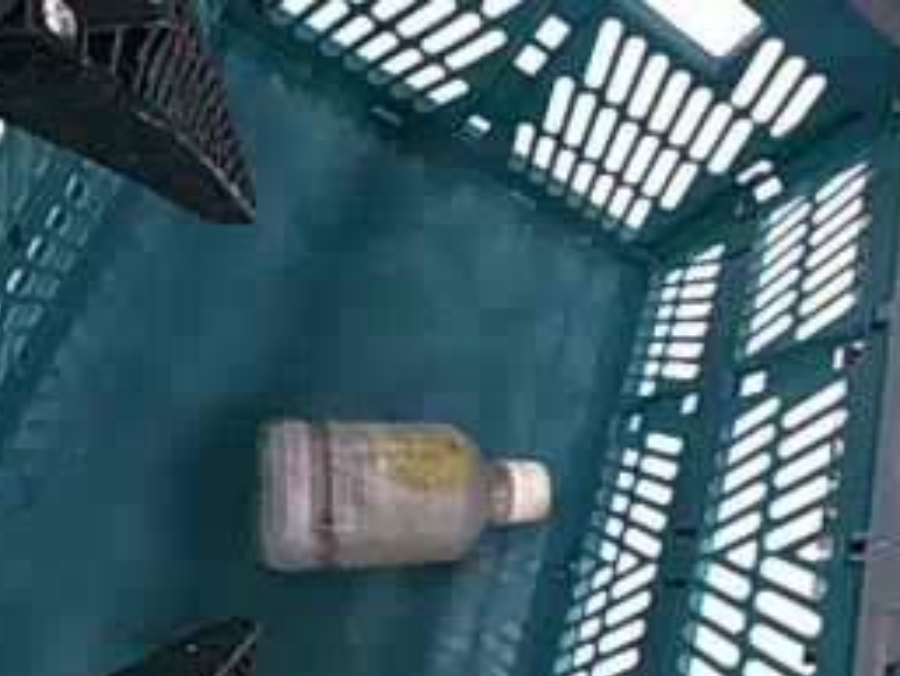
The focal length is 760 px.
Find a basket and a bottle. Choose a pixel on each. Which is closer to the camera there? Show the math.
Basket: pixel (383, 281), depth ≈ 41.4 cm
Bottle: pixel (376, 499), depth ≈ 34.0 cm
Comparison: 34.0 < 41.4
Answer: bottle
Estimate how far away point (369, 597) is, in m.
0.379
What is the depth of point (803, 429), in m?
0.314
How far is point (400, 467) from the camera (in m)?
0.348
